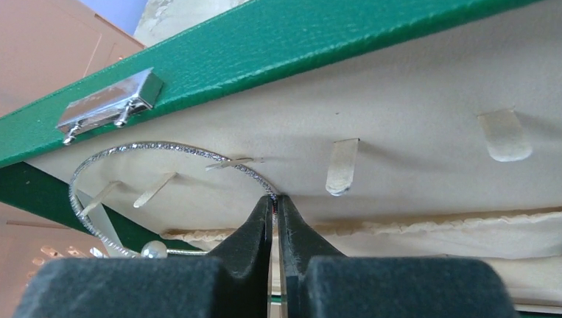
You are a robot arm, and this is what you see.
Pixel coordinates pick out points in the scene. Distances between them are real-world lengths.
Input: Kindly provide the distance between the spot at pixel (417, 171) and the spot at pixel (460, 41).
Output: 0.052 m
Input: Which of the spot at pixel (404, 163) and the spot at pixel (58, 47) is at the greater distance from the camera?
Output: The spot at pixel (58, 47)
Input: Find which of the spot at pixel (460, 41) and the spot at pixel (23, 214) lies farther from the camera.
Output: The spot at pixel (23, 214)
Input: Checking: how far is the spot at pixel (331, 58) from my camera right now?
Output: 0.052 m
